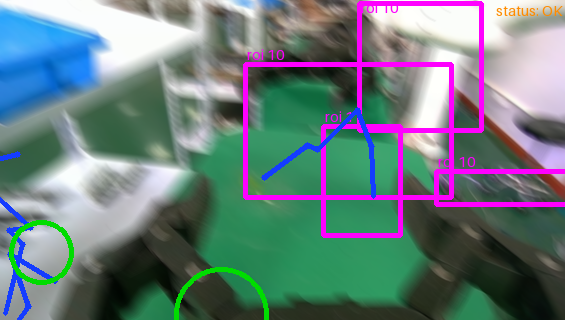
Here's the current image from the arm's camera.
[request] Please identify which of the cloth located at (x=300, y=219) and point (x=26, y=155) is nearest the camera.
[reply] cloth located at (x=300, y=219)
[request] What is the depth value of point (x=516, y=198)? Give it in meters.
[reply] 2.02
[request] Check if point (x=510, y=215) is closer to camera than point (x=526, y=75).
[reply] Yep.
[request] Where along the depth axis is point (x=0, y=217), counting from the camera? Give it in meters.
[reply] 0.62
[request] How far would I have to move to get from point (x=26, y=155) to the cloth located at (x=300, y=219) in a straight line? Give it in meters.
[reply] 2.45
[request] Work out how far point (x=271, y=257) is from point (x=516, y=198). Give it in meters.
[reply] 2.26
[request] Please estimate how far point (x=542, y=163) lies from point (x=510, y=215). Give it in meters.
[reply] 0.68
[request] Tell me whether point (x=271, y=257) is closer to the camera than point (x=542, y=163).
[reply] Yep.
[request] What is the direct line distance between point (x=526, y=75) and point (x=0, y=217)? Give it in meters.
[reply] 3.36
